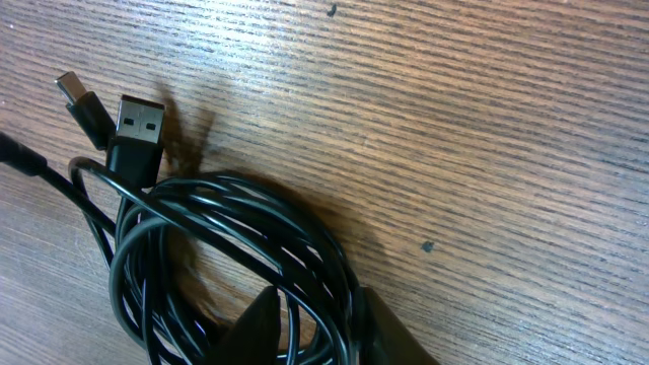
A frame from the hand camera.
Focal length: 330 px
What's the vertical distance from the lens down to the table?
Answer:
About 10.0cm.
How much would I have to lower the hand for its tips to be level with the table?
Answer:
About 2.3cm.
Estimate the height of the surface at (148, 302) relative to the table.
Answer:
About 1.8cm.
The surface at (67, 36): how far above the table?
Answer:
About 0.0cm.
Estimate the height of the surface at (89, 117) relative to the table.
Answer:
About 2.3cm.
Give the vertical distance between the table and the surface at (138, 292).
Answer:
About 1.7cm.
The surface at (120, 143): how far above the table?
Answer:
About 2.0cm.
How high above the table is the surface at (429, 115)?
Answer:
About 0.0cm.
